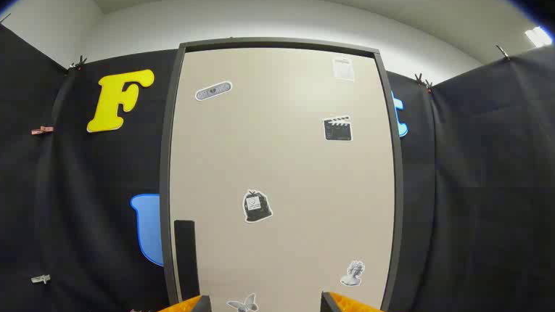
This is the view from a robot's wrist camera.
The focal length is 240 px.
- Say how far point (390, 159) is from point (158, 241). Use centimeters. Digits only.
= 75.7
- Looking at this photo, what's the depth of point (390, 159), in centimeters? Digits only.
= 34.6
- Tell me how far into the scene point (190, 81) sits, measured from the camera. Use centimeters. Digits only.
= 36.0
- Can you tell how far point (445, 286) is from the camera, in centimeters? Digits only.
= 66.6
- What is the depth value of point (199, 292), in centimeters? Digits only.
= 28.3
